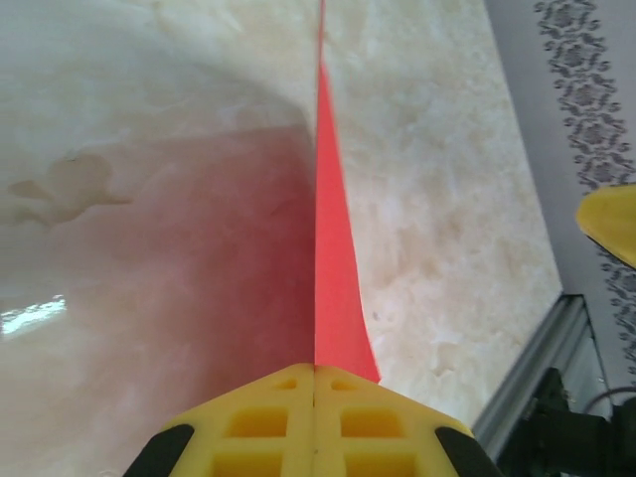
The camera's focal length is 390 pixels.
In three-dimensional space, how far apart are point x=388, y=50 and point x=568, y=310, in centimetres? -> 48.9 cm
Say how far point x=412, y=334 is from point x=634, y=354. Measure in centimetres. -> 54.2 cm
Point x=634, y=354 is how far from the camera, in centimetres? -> 62.0 cm
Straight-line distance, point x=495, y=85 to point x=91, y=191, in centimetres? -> 53.6 cm
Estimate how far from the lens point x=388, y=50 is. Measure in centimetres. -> 35.7 cm
